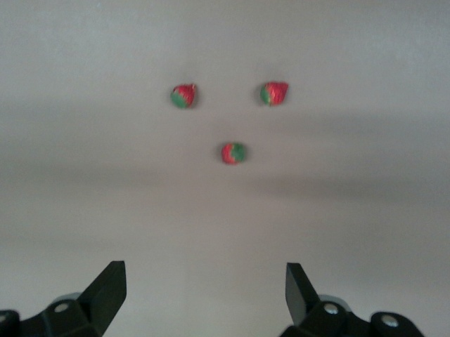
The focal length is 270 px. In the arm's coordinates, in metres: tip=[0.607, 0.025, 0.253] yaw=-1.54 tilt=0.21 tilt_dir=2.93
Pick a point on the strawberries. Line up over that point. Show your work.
Strawberries: at (233, 153)
Where the gripper would land: (225, 159)
Offset right in the image ~ 0.010 m
Offset up in the image ~ 0.010 m
Image right, in the arm's axes = (cos(yaw), sin(yaw)) = (cos(-1.54), sin(-1.54)) = (0.031, -1.000)
Image up, in the arm's axes = (-sin(yaw), cos(yaw)) = (1.000, 0.031)
Move = offset right * image right + offset up * image up = 0.010 * (0.031, -1.000) + 0.010 * (1.000, 0.031) = (0.010, -0.010) m
Goal = tip + move = (0.607, 0.025) + (0.010, -0.010) = (0.617, 0.015) m
Length of the move = sqrt(0.010**2 + (-0.010)**2) = 0.014 m
Already lined up (within 0.02 m)? 0.014 < 0.02, so yes
